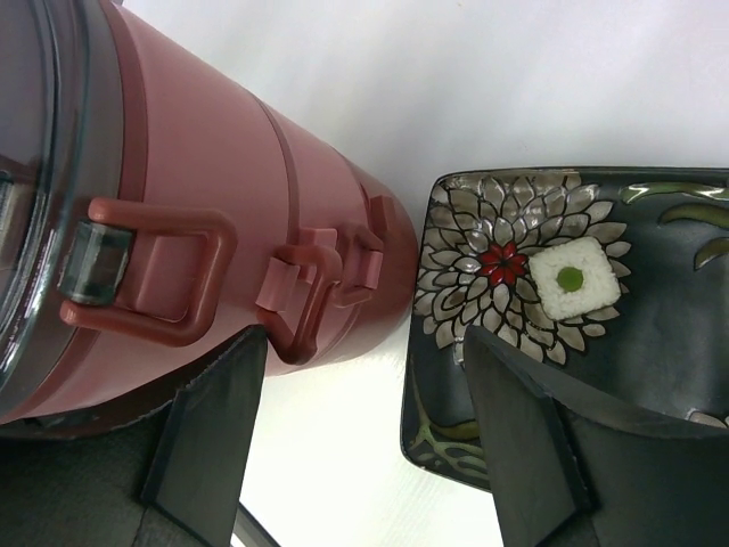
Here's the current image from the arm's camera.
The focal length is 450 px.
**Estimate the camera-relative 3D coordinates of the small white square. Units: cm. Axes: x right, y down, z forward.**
(10.5, -0.6, 25.3)

